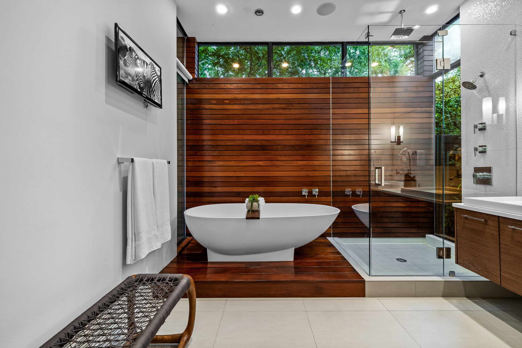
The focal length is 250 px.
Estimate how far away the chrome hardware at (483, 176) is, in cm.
250.2
